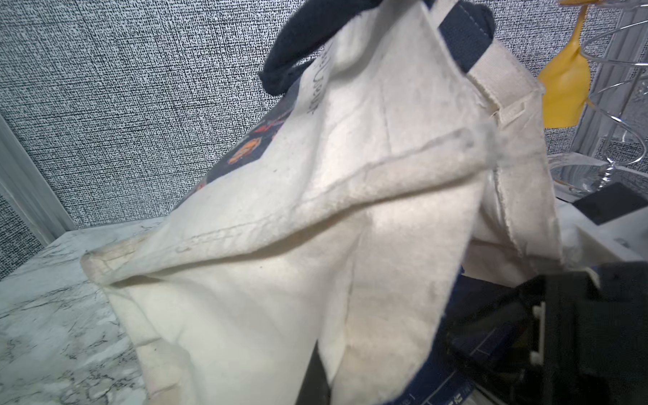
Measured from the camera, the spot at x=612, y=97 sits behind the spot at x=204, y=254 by 409 mm.
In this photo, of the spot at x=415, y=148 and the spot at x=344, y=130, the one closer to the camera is the spot at x=415, y=148.
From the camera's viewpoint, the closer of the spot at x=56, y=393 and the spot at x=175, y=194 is the spot at x=56, y=393.
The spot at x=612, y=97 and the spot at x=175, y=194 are 962 mm apart.
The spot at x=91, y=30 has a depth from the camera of 387 mm.
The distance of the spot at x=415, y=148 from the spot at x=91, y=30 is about 558 mm.
